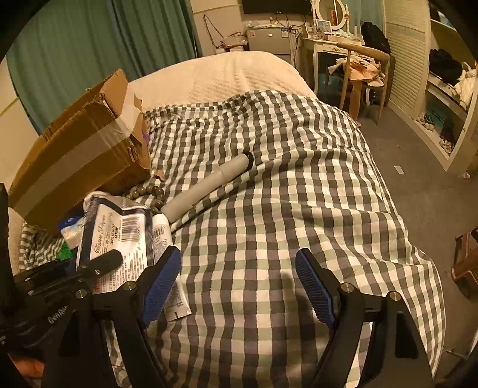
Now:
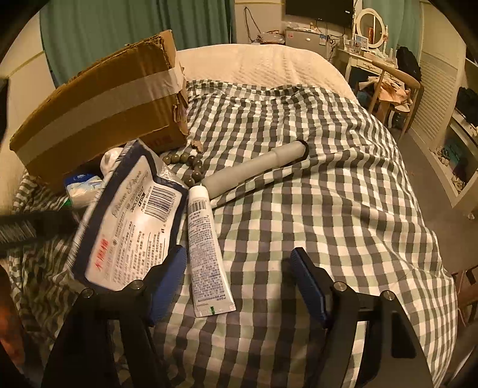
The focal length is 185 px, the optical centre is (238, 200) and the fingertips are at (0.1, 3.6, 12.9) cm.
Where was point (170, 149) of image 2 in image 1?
[138, 183]
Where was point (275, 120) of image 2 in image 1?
[225, 135]
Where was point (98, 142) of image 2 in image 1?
[76, 190]
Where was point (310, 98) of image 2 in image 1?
[257, 104]
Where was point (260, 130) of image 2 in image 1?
[211, 149]
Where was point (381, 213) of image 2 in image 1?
[325, 210]
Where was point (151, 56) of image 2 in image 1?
[98, 113]
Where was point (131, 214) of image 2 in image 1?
[112, 246]
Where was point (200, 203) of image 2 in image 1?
[159, 229]
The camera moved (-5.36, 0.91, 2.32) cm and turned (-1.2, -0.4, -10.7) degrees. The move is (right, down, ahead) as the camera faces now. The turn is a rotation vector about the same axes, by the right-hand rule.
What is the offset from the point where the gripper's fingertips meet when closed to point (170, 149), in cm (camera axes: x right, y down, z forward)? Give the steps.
Same point in image 1: (138, 183)
Lens distortion: too large to triangulate
Depth ≈ 23.4 cm
Right of the camera ≈ -9.4 cm
Down from the camera ≈ -6.9 cm
Offset = (right, down, depth) − fingertips = (-9.4, -6.9, 23.4) − (0.1, 3.6, 12.9) = (-9.5, -10.5, 10.5) cm
If I closed now, would that point be between the fingertips? no
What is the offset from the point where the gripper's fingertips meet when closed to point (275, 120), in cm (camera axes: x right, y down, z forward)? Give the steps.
Same point in image 1: (225, 135)
Lens distortion: too large to triangulate
Depth ≈ 25.3 cm
Right of the camera ≈ 5.5 cm
Down from the camera ≈ -11.8 cm
Offset = (right, down, depth) − fingertips = (5.5, -11.8, 25.3) − (0.1, 3.6, 12.9) = (5.4, -15.4, 12.4) cm
If I closed now, would that point be between the fingertips? no
